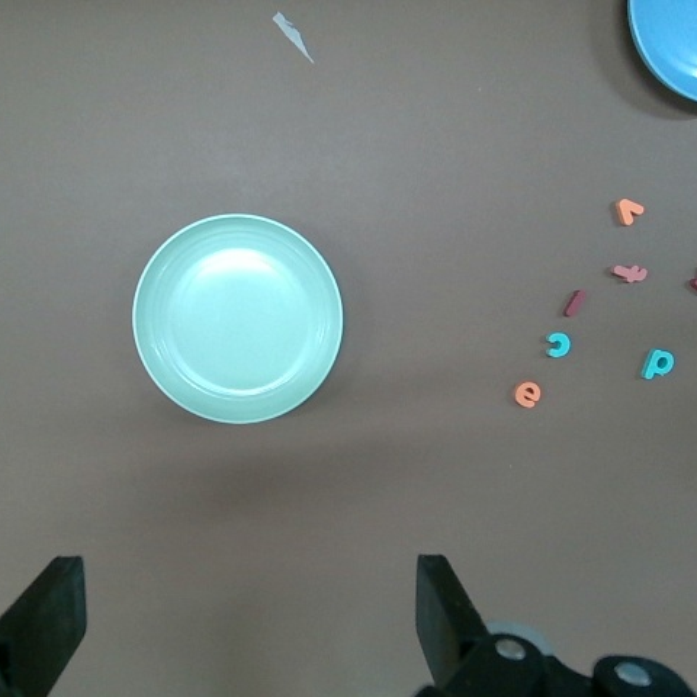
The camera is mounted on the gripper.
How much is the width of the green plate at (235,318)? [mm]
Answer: The physical width of the green plate at (235,318) comes out to 196 mm.
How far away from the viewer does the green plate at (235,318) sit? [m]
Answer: The distance between the lens and the green plate at (235,318) is 0.548 m.
